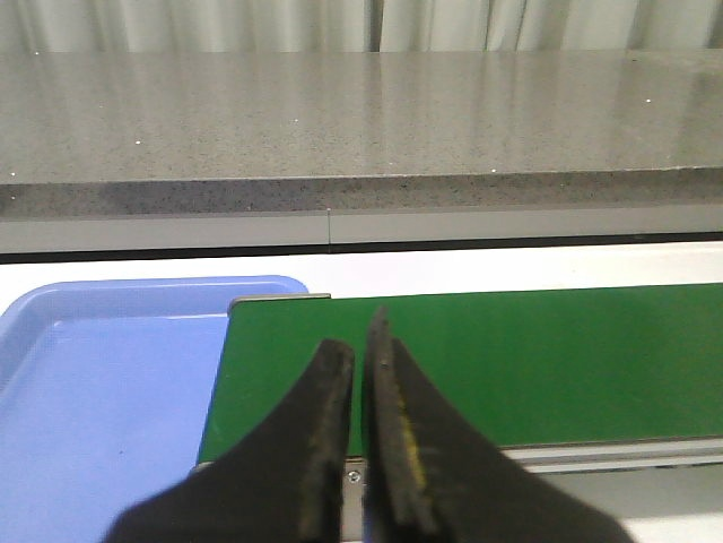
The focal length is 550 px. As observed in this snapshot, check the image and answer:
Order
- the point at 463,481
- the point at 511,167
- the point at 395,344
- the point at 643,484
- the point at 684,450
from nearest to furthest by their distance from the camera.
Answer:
the point at 463,481 → the point at 395,344 → the point at 684,450 → the point at 643,484 → the point at 511,167

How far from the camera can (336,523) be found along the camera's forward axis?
3.17 inches

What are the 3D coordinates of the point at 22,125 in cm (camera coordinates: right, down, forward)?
(-44.2, -15.7, 72.5)

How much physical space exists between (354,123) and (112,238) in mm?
326

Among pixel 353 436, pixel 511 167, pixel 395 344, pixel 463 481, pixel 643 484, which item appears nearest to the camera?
pixel 463 481

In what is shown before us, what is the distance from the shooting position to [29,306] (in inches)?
19.41

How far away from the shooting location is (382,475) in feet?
0.259

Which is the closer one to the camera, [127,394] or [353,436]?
[353,436]

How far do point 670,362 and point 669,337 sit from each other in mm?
27

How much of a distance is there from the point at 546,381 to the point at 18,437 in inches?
14.58

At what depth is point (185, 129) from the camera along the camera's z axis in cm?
70.8

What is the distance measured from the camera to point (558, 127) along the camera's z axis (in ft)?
2.315

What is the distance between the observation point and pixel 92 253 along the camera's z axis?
61.1 cm

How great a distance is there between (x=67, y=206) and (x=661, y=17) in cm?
110.6

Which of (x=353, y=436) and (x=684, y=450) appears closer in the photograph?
(x=353, y=436)

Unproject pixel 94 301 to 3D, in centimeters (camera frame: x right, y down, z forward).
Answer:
(-24.7, 5.1, 51.3)

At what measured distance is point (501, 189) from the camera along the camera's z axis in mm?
589

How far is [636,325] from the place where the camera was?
0.403m

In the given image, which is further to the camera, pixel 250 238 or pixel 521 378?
pixel 250 238

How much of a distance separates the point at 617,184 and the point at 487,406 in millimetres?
357

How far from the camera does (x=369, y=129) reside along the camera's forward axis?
70.6 cm

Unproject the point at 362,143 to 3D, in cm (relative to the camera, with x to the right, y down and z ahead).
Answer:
(0.0, -12.4, 66.4)

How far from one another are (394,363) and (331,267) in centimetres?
50.6
